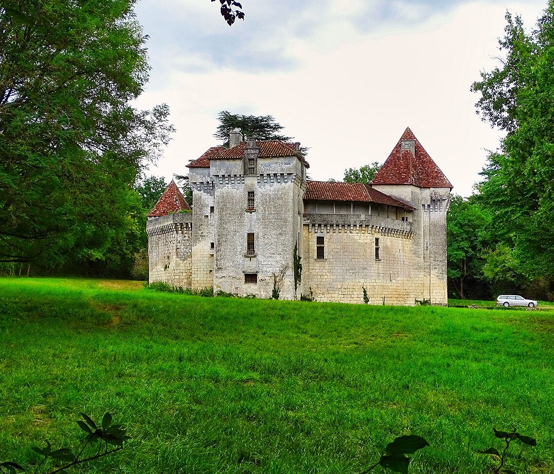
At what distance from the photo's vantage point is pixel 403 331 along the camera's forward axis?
2052 centimetres

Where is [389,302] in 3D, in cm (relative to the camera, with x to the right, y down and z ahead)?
(863, 504, 3781)

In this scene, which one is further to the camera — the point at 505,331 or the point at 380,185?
the point at 380,185

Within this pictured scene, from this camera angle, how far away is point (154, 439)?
6.83 metres

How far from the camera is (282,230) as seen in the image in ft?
113

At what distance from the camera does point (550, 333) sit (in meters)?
20.3

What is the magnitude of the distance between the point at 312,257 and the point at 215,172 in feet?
31.2

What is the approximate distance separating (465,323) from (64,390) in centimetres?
1811

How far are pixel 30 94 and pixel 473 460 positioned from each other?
545 inches

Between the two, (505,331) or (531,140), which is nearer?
(531,140)

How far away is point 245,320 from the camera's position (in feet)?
67.8

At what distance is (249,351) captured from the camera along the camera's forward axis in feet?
47.1

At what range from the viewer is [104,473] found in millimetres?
5759

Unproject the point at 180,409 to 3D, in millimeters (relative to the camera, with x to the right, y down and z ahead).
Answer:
(-1603, 2875, 8219)

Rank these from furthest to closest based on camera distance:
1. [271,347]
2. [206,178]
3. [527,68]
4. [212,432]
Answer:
[206,178]
[527,68]
[271,347]
[212,432]

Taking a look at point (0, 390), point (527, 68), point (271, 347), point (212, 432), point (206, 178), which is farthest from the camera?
point (206, 178)

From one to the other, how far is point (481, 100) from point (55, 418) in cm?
2818

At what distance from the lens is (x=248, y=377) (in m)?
11.1

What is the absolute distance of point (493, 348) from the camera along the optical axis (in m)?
17.6

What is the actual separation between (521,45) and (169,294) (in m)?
23.9

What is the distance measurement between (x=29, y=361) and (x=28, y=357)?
1.66ft

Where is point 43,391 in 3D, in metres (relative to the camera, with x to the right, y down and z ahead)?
(-4.15, 2.74, 8.79)
